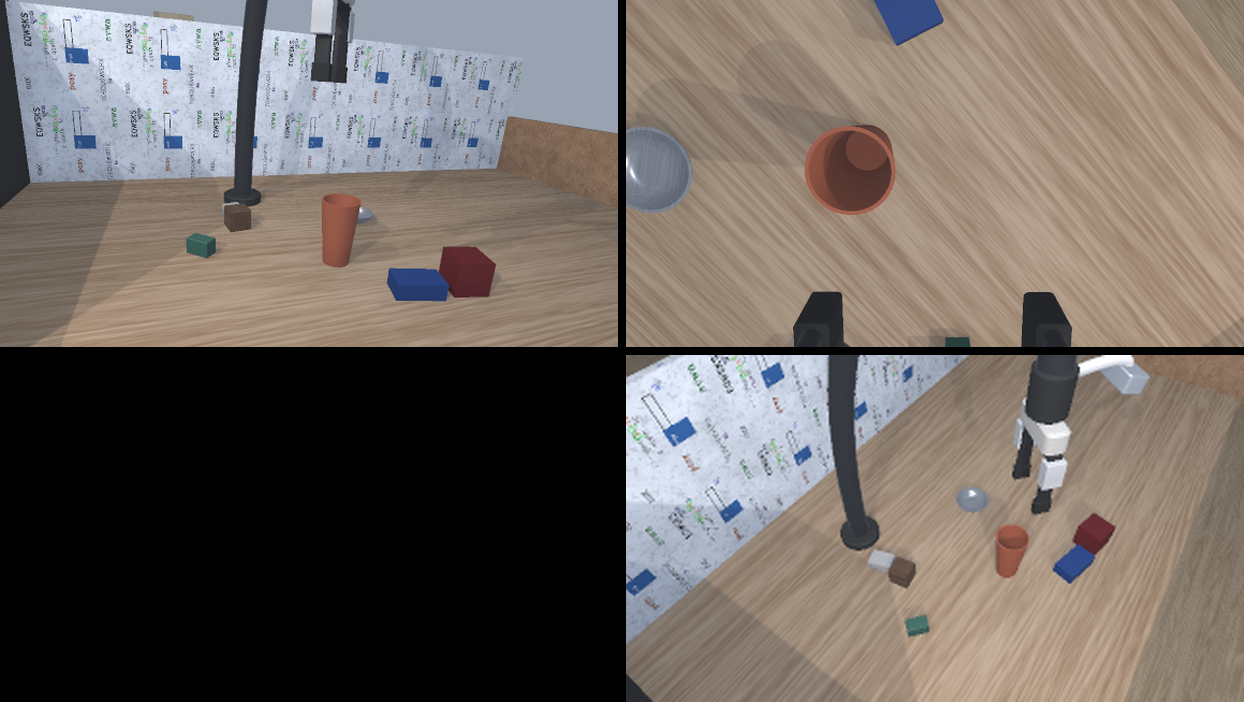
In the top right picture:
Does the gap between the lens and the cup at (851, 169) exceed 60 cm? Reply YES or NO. NO
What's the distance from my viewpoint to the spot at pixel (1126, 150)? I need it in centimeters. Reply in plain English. The spot at pixel (1126, 150) appears at a camera distance of 48 cm.
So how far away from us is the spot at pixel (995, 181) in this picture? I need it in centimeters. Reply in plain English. The camera sees the spot at pixel (995, 181) at a depth of 48 cm.
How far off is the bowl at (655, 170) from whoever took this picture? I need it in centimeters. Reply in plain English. From where the picture was taken, the bowl at (655, 170) is about 46 cm away.
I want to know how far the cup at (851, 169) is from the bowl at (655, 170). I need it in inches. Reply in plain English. The Euclidean distance from the cup at (851, 169) to the bowl at (655, 170) measures 7 in.
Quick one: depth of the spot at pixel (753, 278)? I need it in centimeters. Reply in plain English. From where the picture was taken, the spot at pixel (753, 278) is about 49 cm away.
